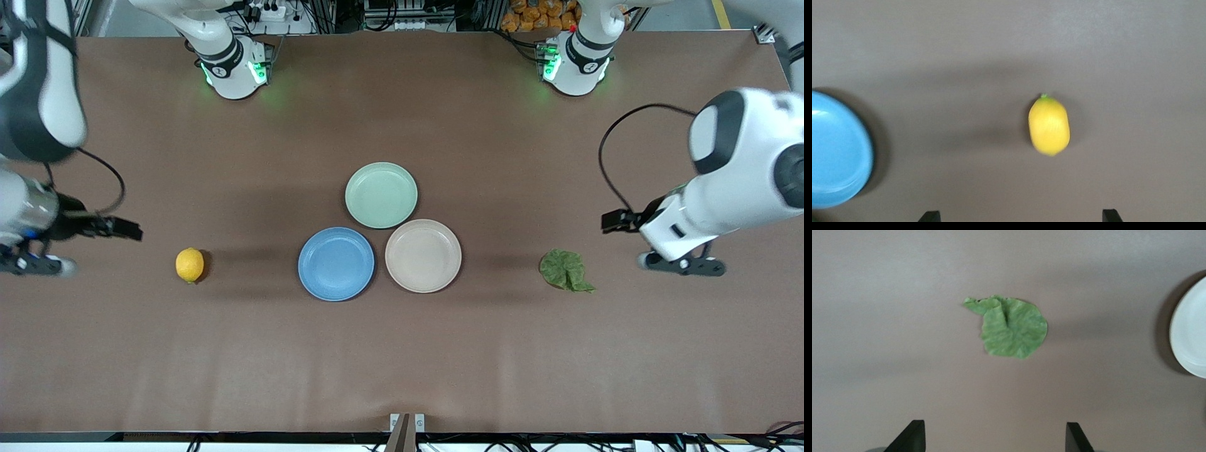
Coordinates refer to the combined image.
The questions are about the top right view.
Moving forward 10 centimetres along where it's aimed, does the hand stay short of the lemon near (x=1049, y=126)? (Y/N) Y.
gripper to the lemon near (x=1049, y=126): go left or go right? Right.
